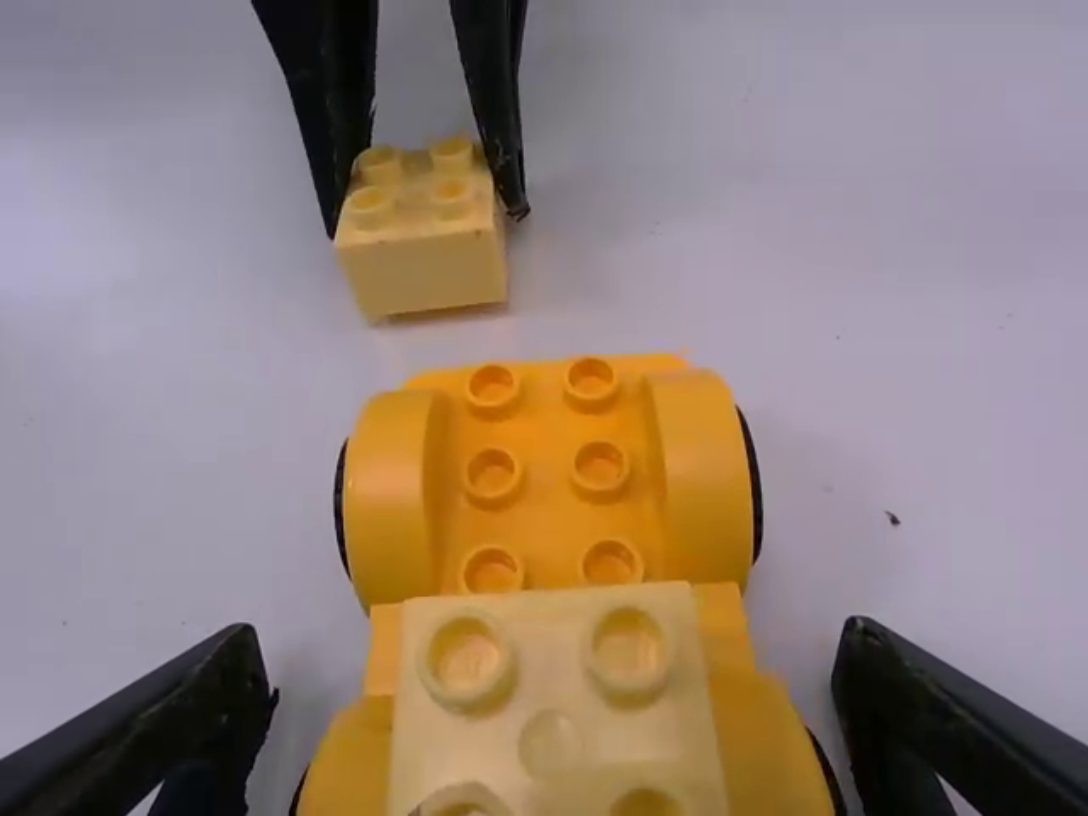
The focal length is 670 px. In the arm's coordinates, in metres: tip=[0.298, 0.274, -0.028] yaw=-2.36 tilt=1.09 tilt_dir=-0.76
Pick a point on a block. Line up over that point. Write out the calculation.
Block: pixel (417, 242)
Where the gripper would land: (550, 660)
Offset right in the picture ≈ -0.026 m
Offset up in the picture ≈ 0.079 m
Picture right, in the arm's axes = (cos(yaw), sin(yaw)) = (cos(-2.36), sin(-2.36)) = (-0.710, -0.704)
Picture up, in the arm's axes = (-sin(yaw), cos(yaw)) = (0.704, -0.710)
Move = offset right × picture right + offset up × picture up = -0.026 × (-0.710, -0.704) + 0.079 × (0.704, -0.710) = (0.074, -0.038) m
Goal = tip + move = (0.298, 0.274) + (0.074, -0.038) = (0.372, 0.236) m
Distance to move = √(0.074² + (-0.038)²) = 0.083 m
Lined up before the move (within 0.02 m)? 0.083 ≥ 0.02, so no
